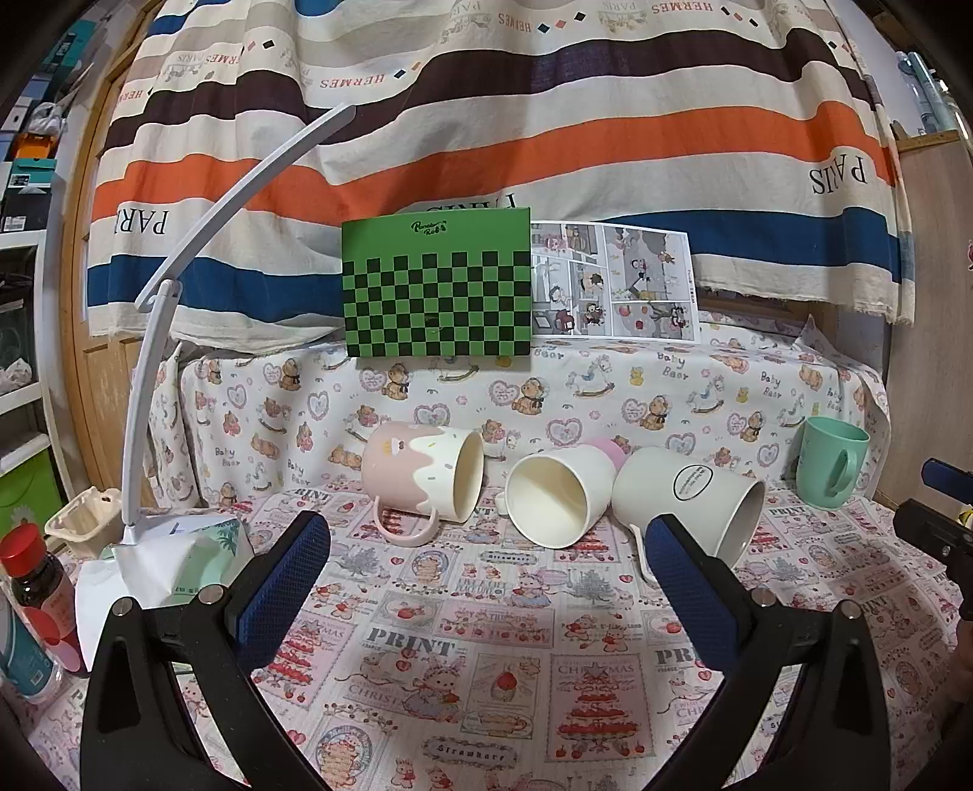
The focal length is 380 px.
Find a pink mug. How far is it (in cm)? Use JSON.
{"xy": [427, 471], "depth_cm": 29.3}
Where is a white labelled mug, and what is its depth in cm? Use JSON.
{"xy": [717, 504], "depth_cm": 21.0}
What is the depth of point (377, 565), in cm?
26.3
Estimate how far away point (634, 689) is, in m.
0.149
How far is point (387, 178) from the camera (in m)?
0.347
